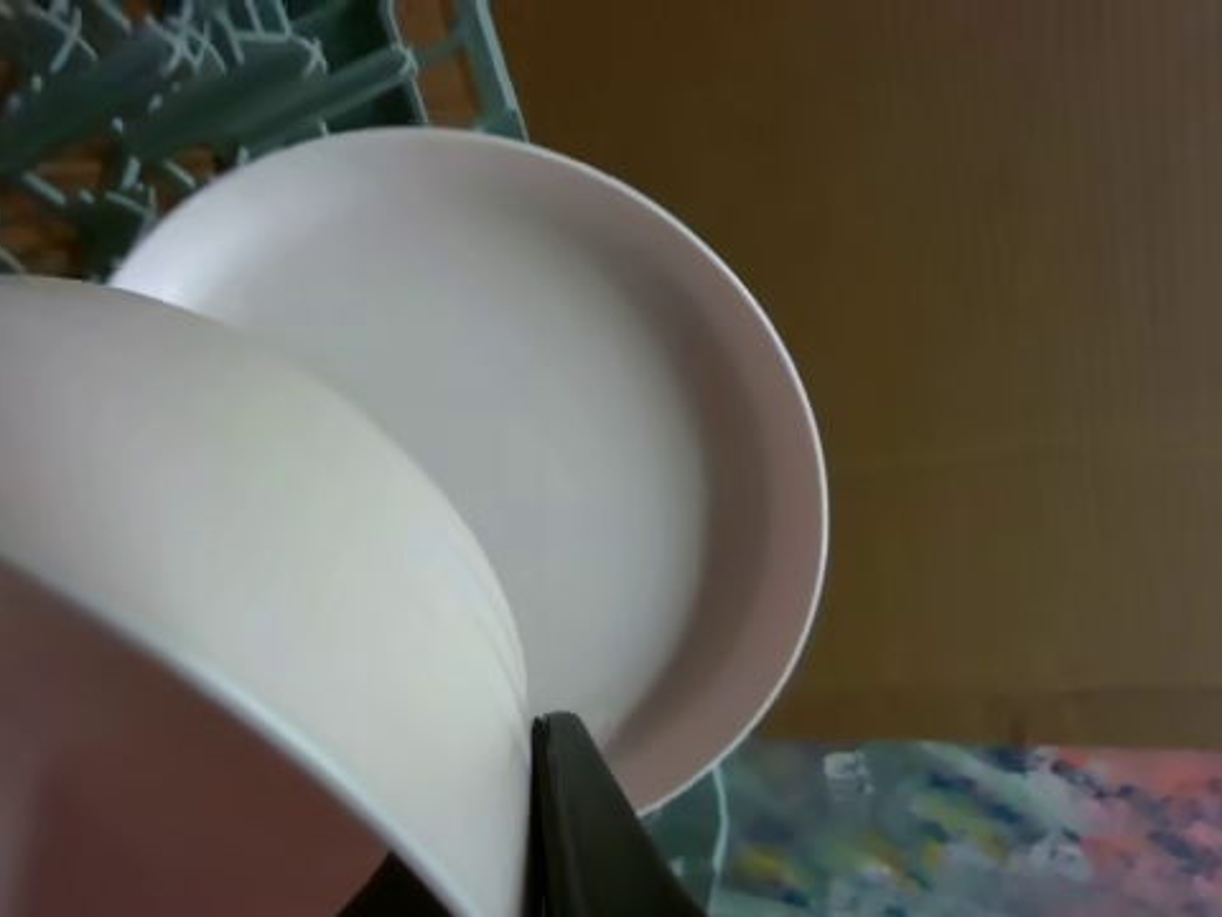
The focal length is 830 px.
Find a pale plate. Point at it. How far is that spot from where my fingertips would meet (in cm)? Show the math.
Where the fingertips would meet: pixel (520, 758), depth ≈ 9.5 cm
Pale plate: pixel (446, 266), depth ≈ 18.9 cm
Forward = object depth - fingertip depth = 18.9 - 9.5 = 9.4 cm
Right of the fingertips ≈ -1.7 cm
Down from the fingertips ≈ -7.8 cm
Straight-line distance = √(forward² + right² + down²) = √(9.4² + (-1.7)² + (-7.8)²) = 12.3 cm
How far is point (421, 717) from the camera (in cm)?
7.0
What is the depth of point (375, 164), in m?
0.172
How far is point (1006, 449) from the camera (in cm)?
46.3
